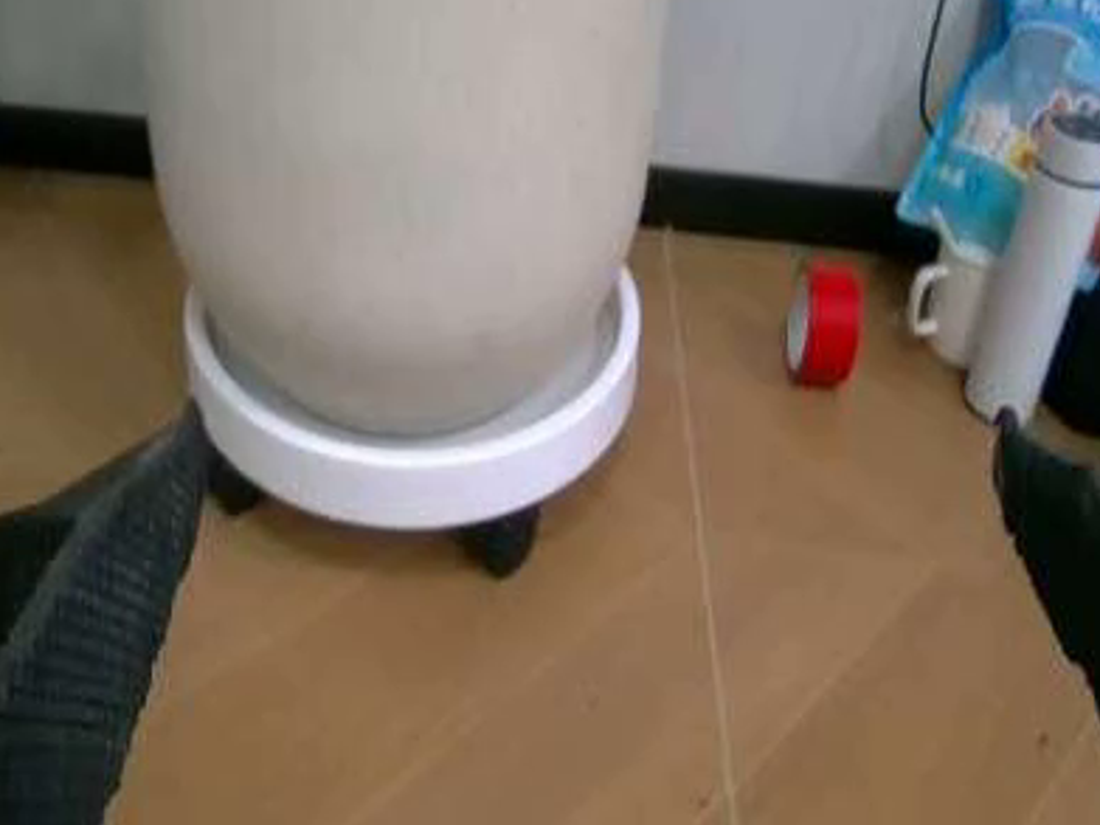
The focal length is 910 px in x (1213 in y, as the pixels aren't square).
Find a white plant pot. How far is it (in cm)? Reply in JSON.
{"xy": [412, 60], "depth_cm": 52.7}
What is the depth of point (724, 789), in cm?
61.6
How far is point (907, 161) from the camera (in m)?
1.104
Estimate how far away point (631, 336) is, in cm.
77.8
